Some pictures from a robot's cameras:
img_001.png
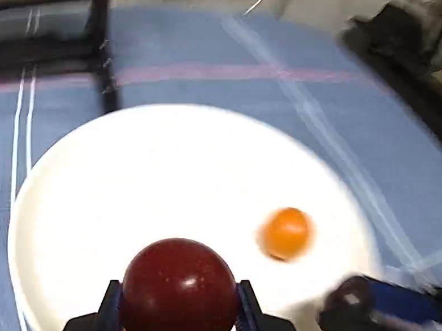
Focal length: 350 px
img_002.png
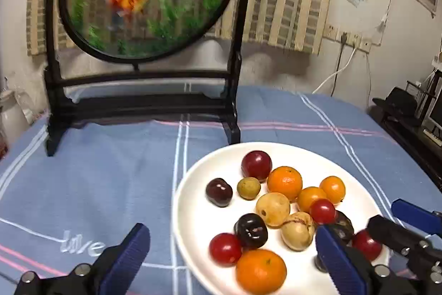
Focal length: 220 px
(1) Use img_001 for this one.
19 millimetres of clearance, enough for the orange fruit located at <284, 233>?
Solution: no
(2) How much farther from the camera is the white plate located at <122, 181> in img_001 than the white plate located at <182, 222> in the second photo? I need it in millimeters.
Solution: 67 millimetres
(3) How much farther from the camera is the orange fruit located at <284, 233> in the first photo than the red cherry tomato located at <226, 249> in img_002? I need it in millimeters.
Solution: 49 millimetres
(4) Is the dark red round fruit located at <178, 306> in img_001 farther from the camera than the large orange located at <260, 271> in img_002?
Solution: no
